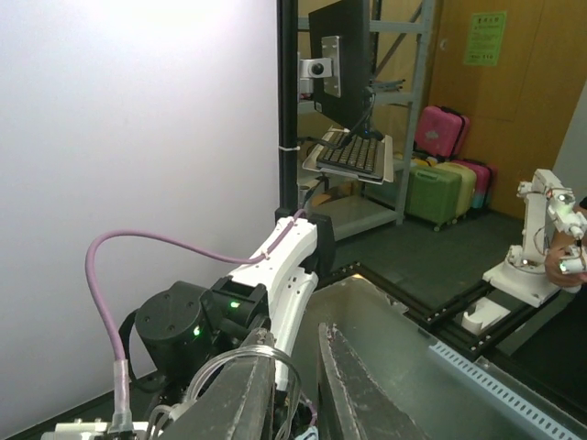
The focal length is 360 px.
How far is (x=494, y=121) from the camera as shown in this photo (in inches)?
121.82

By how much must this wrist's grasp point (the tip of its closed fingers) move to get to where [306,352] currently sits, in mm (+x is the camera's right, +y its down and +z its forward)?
(26, 258, 710)

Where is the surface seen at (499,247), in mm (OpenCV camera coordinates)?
(1563, 194, 2740)

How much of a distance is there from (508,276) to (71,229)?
3.385 ft

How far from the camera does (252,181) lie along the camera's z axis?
0.787 m

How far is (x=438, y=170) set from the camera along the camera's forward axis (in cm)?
304.8

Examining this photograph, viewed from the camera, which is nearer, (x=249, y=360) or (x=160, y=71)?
(x=249, y=360)

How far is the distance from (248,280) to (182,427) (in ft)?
1.304

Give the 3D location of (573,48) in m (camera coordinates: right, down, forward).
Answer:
(1.973, -1.236, 2.533)

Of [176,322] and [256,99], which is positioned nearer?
[176,322]

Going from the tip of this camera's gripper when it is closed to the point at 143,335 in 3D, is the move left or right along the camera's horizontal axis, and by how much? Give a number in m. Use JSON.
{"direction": "left", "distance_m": 0.125}

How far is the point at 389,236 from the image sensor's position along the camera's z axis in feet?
9.575

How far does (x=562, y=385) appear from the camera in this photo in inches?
29.87

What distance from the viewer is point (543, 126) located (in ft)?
9.224

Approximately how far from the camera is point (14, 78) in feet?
1.611

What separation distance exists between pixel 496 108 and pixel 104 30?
3.294 metres

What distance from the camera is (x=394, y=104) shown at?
115.28 inches

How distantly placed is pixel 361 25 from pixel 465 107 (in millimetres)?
3146

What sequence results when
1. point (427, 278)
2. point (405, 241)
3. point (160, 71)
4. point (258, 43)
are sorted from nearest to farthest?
point (160, 71), point (258, 43), point (427, 278), point (405, 241)

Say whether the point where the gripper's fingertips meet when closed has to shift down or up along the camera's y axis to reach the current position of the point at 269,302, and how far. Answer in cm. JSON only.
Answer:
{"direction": "down", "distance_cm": 6.3}

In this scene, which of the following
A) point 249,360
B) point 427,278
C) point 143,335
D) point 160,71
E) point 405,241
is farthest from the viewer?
point 405,241

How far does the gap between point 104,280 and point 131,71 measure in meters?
0.379

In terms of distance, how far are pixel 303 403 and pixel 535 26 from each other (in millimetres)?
3251

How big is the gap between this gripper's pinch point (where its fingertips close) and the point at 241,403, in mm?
39

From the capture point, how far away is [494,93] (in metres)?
3.036

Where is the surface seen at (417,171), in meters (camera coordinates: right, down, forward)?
(1.037, -0.429, 3.044)
